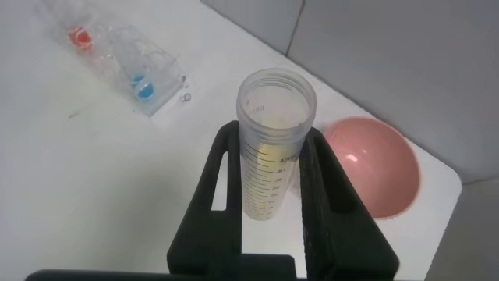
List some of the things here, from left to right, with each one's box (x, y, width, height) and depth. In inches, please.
- clear plastic case: [43, 0, 150, 116], 14.6 in
- pink cup: [324, 117, 96, 101], 15.6 in

